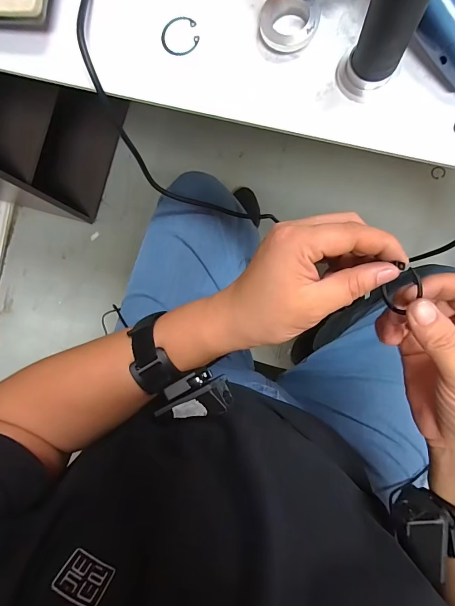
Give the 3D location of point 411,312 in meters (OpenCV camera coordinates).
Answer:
(0.116, 0.006, 0.218)

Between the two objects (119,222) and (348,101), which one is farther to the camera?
(119,222)

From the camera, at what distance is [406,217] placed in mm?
997

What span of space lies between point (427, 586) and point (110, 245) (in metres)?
1.073

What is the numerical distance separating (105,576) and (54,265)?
1128 millimetres

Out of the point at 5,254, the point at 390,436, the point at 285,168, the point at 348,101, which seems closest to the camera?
the point at 348,101

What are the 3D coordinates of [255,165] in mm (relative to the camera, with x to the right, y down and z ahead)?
(87, -422, 1058)

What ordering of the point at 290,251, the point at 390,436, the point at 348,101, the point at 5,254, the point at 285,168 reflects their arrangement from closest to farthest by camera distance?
the point at 290,251
the point at 348,101
the point at 390,436
the point at 285,168
the point at 5,254

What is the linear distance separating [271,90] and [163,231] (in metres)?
0.238

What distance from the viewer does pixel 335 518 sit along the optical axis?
0.260 m

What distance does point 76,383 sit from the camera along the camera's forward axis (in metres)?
0.285

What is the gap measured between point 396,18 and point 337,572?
0.364 m

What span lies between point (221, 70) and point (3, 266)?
1119 mm

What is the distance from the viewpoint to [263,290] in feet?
0.776

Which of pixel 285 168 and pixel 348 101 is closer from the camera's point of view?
pixel 348 101

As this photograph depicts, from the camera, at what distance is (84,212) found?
1056 millimetres

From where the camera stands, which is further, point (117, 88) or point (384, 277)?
point (117, 88)

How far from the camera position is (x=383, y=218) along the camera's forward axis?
1028mm

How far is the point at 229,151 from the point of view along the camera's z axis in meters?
1.043

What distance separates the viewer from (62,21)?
33.3 centimetres

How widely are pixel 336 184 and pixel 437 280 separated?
0.891 meters

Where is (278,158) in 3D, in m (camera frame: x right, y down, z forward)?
(0.153, -0.434, 1.035)

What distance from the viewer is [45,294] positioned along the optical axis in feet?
3.726
